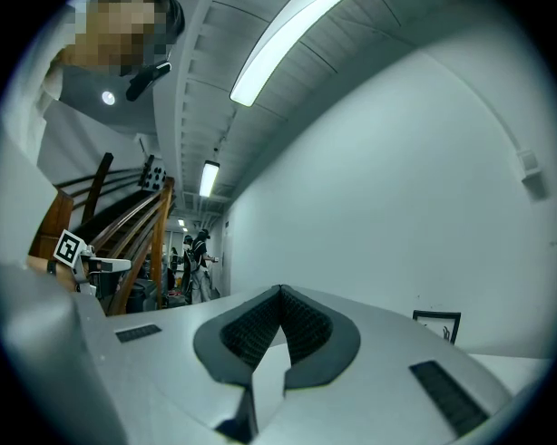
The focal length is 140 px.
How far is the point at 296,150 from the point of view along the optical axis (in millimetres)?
1123

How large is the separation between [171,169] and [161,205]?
627 mm

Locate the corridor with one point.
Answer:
[194, 255]

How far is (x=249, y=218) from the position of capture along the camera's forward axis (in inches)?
74.65

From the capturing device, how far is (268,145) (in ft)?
5.469

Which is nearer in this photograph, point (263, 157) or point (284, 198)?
point (284, 198)

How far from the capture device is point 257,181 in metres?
1.822

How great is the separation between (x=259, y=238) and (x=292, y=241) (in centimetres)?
58.7

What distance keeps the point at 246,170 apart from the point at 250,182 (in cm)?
46.6

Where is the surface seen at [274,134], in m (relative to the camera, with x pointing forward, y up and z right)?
(1.569, 1.125, -0.059)

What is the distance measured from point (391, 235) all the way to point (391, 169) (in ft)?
0.968

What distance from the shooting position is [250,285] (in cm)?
158.6

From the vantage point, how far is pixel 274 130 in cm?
150.9

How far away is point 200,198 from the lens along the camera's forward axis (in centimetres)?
314.9

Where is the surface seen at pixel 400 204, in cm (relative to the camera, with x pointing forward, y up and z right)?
(44.3, 7.3, 49.9)

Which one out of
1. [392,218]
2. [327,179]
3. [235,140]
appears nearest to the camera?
[392,218]

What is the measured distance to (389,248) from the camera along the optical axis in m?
0.466

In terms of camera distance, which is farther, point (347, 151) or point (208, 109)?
point (208, 109)
